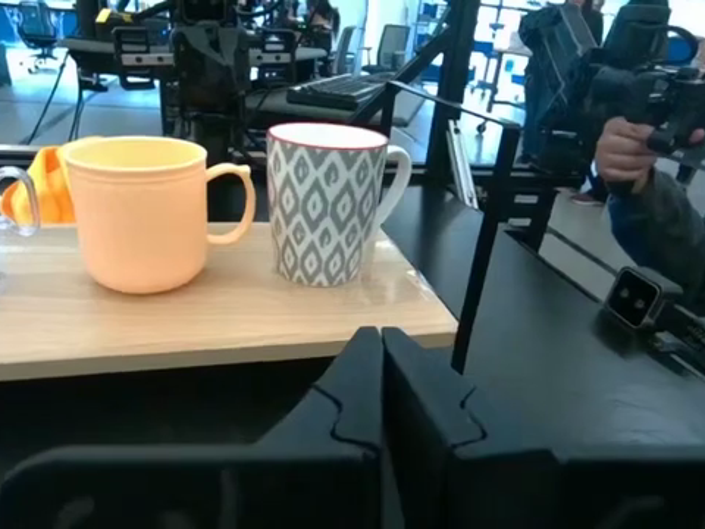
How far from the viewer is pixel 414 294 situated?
354 millimetres

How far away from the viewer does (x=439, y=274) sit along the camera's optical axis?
0.503 meters

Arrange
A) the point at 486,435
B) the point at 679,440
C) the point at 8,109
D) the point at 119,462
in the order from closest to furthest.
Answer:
the point at 119,462, the point at 486,435, the point at 679,440, the point at 8,109

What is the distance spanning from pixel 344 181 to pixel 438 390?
24.8cm

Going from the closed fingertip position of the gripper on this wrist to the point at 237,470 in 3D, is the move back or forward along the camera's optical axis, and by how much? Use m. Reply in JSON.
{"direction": "back", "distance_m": 0.075}

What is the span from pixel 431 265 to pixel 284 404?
264 mm

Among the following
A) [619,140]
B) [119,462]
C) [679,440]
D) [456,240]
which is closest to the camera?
[119,462]

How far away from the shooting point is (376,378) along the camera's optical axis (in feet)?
0.258

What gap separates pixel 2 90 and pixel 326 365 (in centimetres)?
673.5

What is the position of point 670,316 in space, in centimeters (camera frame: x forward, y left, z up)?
(40.7, -26.9, -4.4)

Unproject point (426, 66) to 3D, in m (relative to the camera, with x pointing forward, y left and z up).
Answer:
(0.742, -0.114, 0.306)

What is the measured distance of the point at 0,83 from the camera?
5299 millimetres

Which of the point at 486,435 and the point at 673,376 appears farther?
the point at 673,376

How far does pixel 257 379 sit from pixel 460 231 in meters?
0.378

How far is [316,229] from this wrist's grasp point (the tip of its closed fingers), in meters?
0.221

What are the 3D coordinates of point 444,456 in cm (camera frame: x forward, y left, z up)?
(6.3, -1.2, -2.5)

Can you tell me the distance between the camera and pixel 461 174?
2.470 ft

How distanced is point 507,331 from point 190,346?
0.876 ft

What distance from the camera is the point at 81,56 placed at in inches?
43.38

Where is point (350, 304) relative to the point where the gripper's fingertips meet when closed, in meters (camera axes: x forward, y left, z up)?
(0.224, 0.008, -0.008)

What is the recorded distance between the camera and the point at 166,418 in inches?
11.31

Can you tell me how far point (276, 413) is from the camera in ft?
0.989

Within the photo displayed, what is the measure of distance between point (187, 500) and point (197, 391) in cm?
29.8

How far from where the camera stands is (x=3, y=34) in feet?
16.667

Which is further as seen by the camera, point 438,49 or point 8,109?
point 8,109

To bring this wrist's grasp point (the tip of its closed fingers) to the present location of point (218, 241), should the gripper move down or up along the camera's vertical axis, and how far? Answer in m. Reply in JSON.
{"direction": "up", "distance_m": 0.038}

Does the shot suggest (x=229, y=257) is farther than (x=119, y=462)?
Yes
